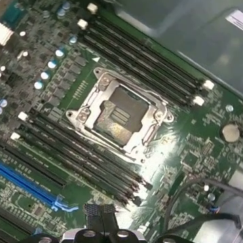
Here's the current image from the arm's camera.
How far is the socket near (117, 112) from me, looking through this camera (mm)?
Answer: Depth: 296 millimeters.
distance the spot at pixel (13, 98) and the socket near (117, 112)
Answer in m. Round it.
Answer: 0.12 meters or so.
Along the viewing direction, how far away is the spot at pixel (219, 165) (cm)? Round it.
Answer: The camera is 32 centimeters from the spot at pixel (219, 165).
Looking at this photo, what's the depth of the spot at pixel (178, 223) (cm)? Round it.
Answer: 31 centimeters or so.
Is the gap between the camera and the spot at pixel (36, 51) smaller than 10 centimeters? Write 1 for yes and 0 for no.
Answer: 0
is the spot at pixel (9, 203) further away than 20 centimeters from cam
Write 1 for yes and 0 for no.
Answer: 1
